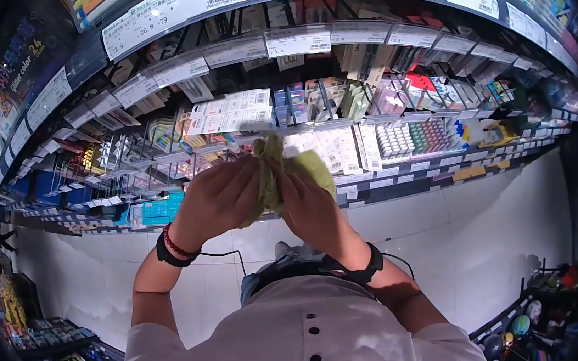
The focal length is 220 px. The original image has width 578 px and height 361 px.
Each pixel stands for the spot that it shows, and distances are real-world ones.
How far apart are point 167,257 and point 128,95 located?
241 mm

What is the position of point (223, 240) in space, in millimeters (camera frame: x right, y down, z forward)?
(-448, 407, 1397)

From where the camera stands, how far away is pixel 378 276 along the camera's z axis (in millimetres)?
300

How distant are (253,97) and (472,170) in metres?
1.604

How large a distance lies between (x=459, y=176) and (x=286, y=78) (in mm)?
1375

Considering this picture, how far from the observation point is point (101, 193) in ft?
2.511

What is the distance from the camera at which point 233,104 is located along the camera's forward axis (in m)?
0.486

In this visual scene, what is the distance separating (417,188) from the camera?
120.6cm

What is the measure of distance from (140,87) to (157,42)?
7.62 inches

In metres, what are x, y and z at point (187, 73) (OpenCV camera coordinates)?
(-0.135, -0.142, 0.240)

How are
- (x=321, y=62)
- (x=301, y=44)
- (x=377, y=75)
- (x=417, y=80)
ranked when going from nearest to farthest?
(x=301, y=44)
(x=377, y=75)
(x=417, y=80)
(x=321, y=62)

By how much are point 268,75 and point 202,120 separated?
232 mm

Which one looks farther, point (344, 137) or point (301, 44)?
point (344, 137)

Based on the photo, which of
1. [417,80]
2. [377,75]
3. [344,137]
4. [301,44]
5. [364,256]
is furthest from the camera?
[344,137]

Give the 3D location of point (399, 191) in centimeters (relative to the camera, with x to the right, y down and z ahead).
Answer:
(68.9, 7.1, 123.0)

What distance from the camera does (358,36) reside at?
0.225 m

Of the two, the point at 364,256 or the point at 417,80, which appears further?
the point at 417,80

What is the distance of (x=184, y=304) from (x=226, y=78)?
1.382 meters

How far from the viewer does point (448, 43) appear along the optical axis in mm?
217

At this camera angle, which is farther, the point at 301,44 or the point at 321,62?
the point at 321,62

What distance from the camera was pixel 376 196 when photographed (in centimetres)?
123.2

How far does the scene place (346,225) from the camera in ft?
0.951

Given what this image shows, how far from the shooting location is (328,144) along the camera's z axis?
727 millimetres
